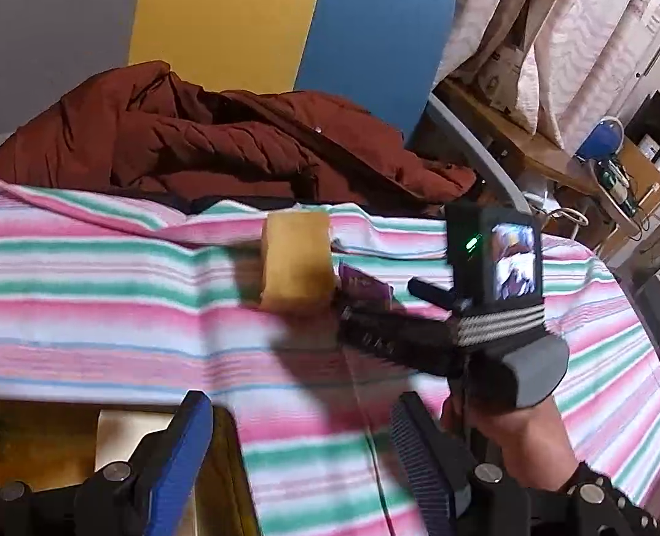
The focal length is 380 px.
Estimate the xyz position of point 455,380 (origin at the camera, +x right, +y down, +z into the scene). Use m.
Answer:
(0.072, 0.062, 0.198)

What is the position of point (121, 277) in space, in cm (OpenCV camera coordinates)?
(-16.4, 0.6, 26.7)

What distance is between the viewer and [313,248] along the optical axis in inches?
11.51

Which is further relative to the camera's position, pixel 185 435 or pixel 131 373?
pixel 131 373

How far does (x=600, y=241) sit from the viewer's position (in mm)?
1702

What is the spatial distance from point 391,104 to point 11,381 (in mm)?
946

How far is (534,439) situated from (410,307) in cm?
20.0

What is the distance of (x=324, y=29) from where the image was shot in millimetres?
720

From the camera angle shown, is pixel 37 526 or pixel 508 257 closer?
pixel 37 526

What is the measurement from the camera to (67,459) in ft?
0.538

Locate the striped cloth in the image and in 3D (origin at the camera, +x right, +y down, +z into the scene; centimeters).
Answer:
(33, 299), at (-22.7, 2.0, 22.4)

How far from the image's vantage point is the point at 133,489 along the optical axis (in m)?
0.066

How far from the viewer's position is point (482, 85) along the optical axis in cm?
111.2

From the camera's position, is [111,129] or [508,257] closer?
[508,257]

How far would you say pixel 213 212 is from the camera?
1.022 feet

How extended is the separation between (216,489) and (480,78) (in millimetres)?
1349

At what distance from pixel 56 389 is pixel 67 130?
0.323m

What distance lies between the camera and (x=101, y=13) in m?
0.527
